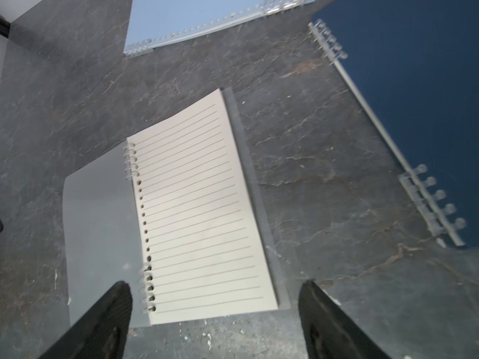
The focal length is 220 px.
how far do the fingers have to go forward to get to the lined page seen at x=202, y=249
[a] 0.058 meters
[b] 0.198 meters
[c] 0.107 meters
c

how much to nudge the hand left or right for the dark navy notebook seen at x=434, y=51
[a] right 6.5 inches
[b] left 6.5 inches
a

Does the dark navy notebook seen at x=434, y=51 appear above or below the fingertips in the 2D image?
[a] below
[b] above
b

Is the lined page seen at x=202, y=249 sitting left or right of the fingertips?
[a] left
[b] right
a

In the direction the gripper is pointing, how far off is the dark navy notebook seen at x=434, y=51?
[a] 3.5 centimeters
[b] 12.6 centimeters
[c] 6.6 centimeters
b

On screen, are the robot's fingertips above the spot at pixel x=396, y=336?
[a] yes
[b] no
a

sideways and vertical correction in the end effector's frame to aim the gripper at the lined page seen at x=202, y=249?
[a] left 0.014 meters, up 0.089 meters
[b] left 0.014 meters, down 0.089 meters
b

